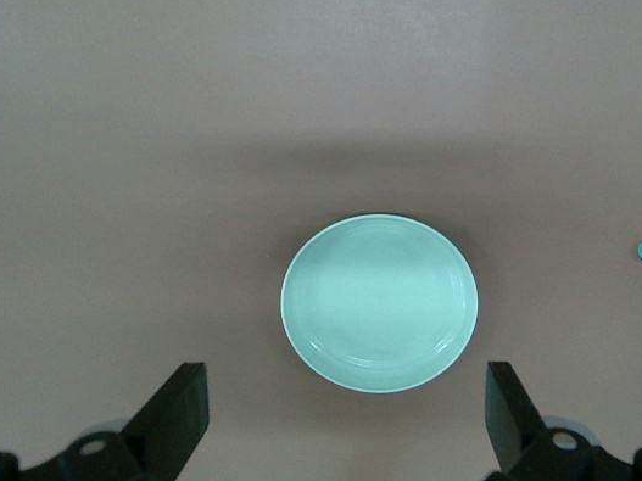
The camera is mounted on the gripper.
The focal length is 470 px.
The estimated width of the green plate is 20 centimetres.
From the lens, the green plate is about 49 centimetres away.
